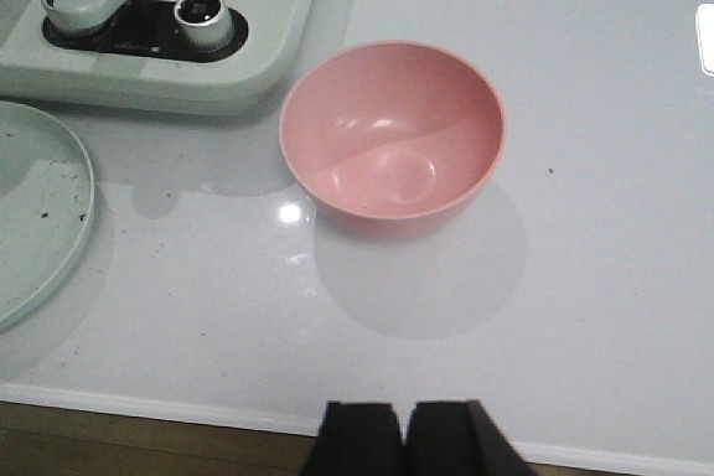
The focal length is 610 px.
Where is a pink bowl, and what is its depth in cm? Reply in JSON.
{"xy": [392, 127], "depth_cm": 40.5}
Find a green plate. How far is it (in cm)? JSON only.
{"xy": [45, 164], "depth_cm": 41.6}
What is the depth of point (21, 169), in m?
0.415
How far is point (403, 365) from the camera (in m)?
0.355
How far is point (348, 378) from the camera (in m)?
0.352
